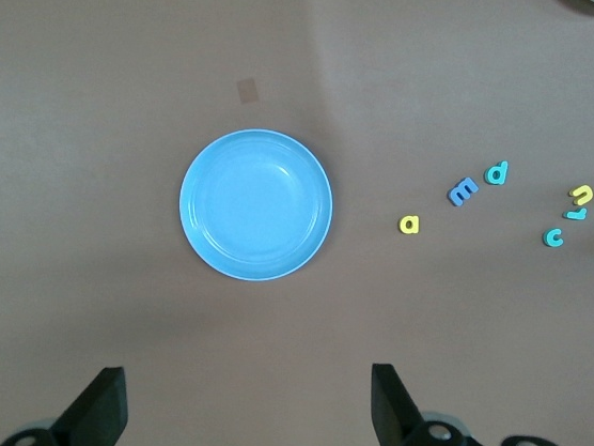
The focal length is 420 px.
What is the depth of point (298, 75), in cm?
54.1
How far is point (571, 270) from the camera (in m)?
0.58
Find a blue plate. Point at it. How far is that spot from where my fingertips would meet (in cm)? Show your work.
Where the fingertips would meet: pixel (250, 373), depth ≈ 16.4 cm
Blue plate: pixel (255, 203), depth ≈ 55.6 cm
Ahead = object depth - fingertip depth = 55.6 - 16.4 = 39.2 cm
Right of the fingertips ≈ -1.8 cm
Down from the fingertips ≈ -7.9 cm
Distance = sqrt(ahead^2 + right^2 + down^2) = sqrt(39.2^2 + (-1.8)^2 + (-7.9)^2) = 40.0 cm
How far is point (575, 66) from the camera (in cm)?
54.3
